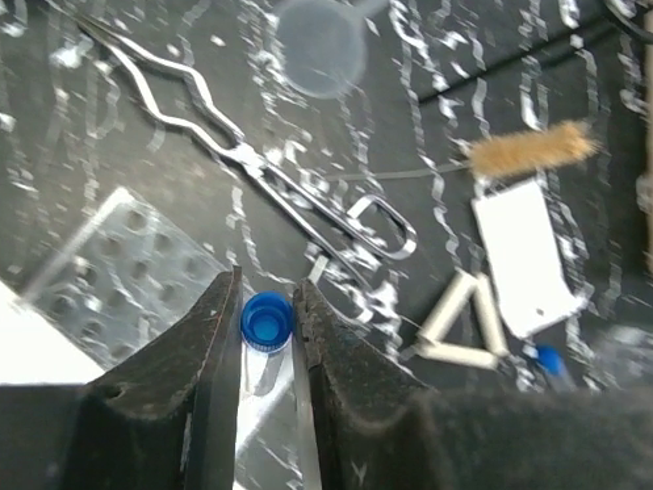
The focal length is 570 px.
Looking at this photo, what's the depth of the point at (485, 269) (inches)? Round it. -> 16 inches
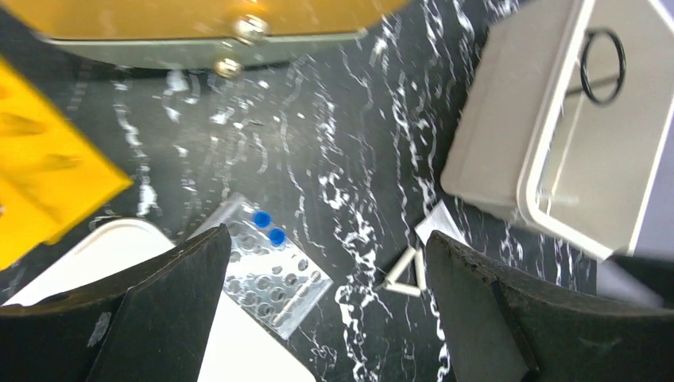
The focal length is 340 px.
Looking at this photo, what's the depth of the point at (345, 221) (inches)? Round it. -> 16 inches
